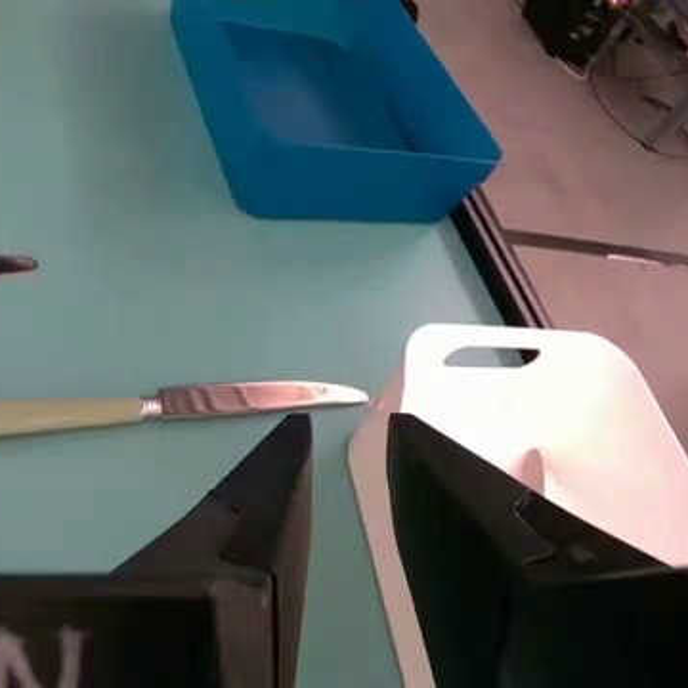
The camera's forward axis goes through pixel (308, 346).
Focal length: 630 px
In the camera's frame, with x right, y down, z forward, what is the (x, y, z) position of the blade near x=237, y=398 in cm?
[-3.2, 2.7, 31.3]

